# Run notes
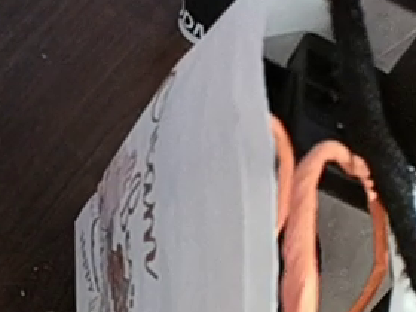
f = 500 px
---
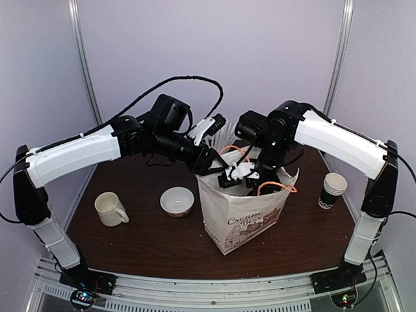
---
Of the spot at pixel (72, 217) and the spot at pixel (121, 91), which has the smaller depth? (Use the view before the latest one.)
The spot at pixel (72, 217) sits closer.
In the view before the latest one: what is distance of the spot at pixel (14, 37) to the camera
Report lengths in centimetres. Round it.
Depth: 45 centimetres.
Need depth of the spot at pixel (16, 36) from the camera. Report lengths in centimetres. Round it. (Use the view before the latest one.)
The depth is 46 centimetres.
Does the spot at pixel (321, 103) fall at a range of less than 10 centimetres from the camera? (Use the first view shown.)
no
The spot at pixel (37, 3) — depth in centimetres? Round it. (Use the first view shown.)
Estimated at 49 centimetres.
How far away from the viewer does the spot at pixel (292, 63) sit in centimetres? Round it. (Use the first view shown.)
Somewhere near 16 centimetres.
